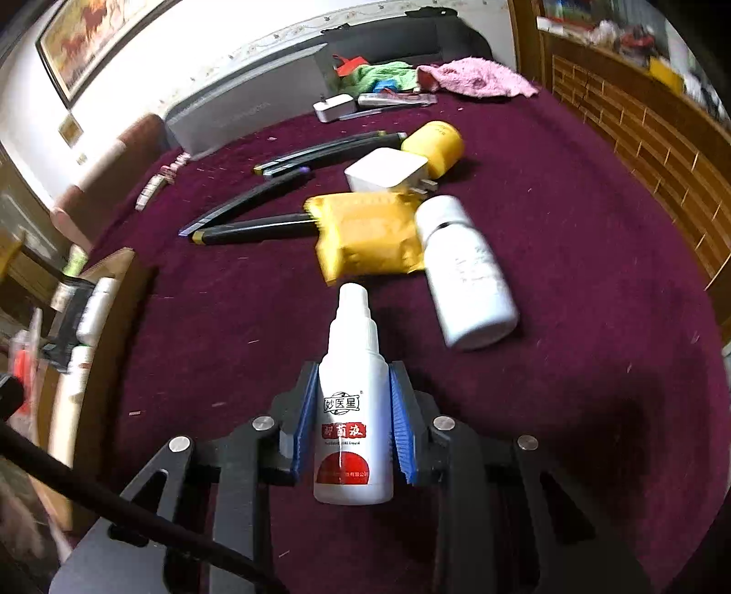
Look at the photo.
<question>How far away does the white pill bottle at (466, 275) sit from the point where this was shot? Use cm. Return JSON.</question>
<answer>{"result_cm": 11.1}</answer>
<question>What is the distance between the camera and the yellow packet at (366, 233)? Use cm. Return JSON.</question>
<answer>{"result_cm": 14.6}</answer>
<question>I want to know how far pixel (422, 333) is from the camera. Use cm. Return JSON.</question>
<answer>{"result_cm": 13.8}</answer>
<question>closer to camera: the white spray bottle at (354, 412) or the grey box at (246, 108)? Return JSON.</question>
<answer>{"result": "white spray bottle"}</answer>
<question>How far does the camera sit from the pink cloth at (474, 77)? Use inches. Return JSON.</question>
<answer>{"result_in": 9.6}</answer>
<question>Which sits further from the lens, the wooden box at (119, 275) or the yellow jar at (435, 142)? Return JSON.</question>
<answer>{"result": "wooden box"}</answer>
